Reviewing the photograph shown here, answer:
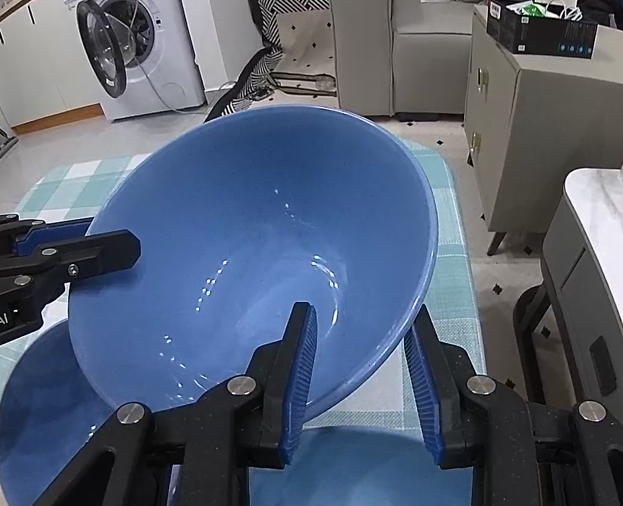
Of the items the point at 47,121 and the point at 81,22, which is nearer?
the point at 81,22

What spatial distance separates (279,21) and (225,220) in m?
1.893

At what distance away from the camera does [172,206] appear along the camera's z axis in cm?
20.3

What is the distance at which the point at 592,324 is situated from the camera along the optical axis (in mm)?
385

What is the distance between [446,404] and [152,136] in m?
1.712

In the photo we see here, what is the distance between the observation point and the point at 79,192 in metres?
0.490

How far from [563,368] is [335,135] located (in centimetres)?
73.0

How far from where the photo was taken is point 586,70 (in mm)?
431

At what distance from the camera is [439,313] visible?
28.0 cm

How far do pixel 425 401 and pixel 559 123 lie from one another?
613 mm

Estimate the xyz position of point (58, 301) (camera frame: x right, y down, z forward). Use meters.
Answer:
(-0.293, 0.060, 0.355)

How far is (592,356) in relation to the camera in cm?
37.6

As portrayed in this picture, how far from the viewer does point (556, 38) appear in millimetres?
448

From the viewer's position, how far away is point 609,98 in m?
0.427

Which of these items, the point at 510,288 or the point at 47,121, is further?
the point at 47,121

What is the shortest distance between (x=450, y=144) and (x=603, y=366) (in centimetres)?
94.6

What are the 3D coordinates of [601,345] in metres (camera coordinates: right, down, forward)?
(0.359, 0.128, 0.357)

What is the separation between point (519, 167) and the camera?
58.6 cm

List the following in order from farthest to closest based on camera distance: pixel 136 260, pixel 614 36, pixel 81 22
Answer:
pixel 81 22
pixel 614 36
pixel 136 260

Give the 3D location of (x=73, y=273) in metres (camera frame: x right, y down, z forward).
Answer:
(-0.105, 0.011, 0.140)

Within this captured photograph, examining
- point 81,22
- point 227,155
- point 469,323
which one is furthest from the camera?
point 81,22

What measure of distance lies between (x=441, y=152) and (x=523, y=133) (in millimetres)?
596

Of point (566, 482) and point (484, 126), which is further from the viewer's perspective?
point (484, 126)
